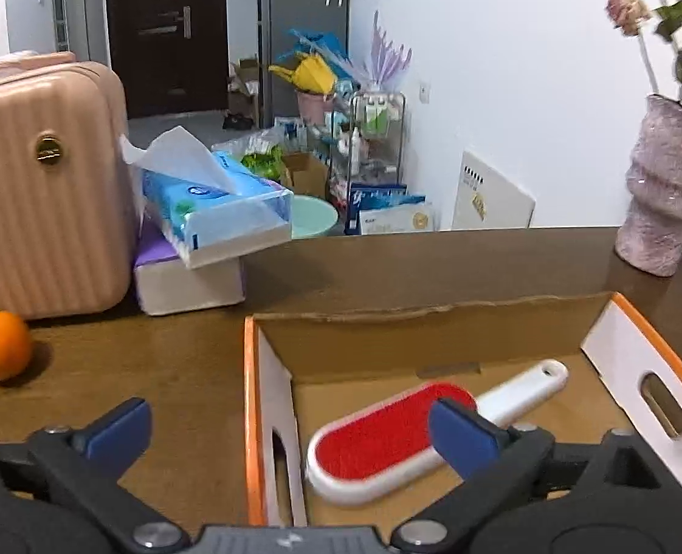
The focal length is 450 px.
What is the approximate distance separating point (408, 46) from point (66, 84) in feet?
5.944

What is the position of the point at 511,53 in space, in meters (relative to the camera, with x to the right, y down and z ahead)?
(0.506, -0.643, 1.134)

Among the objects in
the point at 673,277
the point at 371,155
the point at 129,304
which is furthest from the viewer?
the point at 371,155

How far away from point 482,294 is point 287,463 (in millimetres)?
301

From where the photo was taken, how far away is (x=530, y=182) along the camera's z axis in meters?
1.155

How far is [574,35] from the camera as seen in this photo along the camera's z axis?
87.0cm

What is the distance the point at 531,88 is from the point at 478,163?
34.3 cm

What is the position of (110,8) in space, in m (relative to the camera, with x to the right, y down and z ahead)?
(-2.100, -2.595, 3.345)

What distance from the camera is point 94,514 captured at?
0.057m

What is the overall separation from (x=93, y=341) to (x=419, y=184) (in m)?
1.667

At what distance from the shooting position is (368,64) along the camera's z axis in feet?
7.492

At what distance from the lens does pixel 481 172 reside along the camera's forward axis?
1373 millimetres

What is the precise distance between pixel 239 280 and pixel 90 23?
4061 mm

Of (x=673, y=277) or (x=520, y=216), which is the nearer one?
(x=673, y=277)

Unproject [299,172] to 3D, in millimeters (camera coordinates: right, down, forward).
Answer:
(-199, -516, 2190)

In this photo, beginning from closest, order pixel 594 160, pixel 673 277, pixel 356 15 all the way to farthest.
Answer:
pixel 673 277 → pixel 594 160 → pixel 356 15

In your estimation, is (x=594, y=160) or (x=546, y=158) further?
(x=546, y=158)

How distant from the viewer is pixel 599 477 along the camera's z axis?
7.2 cm

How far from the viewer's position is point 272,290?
1.492ft

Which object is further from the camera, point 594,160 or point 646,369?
point 594,160

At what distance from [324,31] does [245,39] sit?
1.725 m

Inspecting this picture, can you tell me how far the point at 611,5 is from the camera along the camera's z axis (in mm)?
426

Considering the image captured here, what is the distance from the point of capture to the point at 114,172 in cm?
33.9
